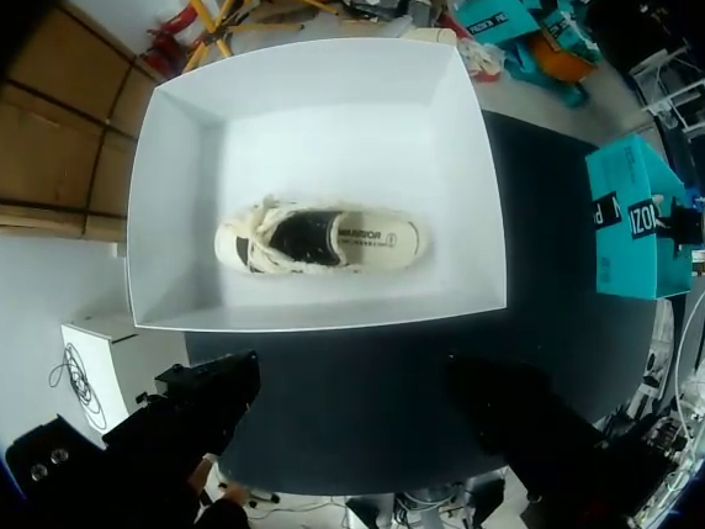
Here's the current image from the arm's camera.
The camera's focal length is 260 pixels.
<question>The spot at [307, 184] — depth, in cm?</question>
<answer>33.8 cm</answer>
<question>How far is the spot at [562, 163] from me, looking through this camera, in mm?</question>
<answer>345 mm</answer>
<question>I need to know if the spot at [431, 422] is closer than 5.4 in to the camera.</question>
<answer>no</answer>
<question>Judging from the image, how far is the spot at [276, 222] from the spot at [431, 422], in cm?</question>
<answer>36.9 cm</answer>
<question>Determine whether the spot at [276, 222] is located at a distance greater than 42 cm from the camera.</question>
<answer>no</answer>
